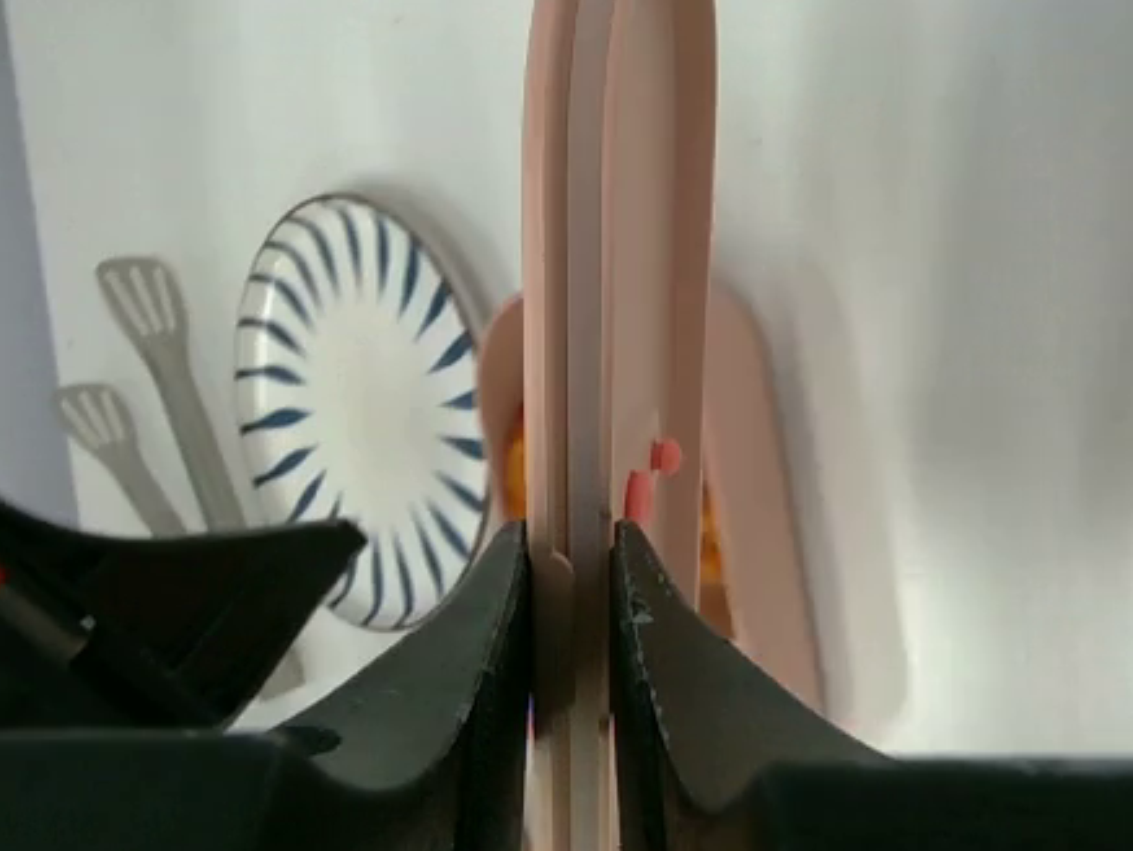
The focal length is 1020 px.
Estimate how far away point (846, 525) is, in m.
0.318
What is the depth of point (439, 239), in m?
0.434
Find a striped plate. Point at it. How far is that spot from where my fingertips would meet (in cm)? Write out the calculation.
Where the fingertips would meet: at (570, 533), depth ≈ 14.9 cm
Striped plate: at (356, 346), depth ≈ 47.5 cm
Forward = object depth − fingertip depth = 47.5 − 14.9 = 32.6 cm
Right of the fingertips ≈ -10.8 cm
Down from the fingertips ≈ -4.3 cm
Distance = √(forward² + right² + down²) = √(32.6² + (-10.8)² + (-4.3)²) = 34.6 cm
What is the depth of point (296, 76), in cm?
49.1
